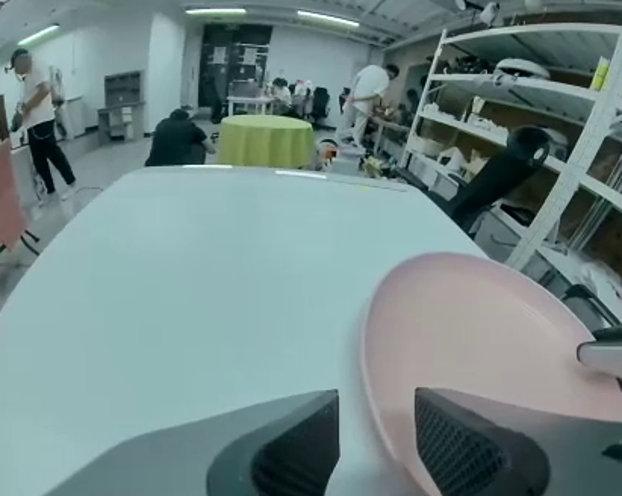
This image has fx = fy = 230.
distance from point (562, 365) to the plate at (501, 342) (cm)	8
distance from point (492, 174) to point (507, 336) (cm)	99
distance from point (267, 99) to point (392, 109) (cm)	220
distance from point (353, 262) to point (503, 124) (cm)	260
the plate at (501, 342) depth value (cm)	16
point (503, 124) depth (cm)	163
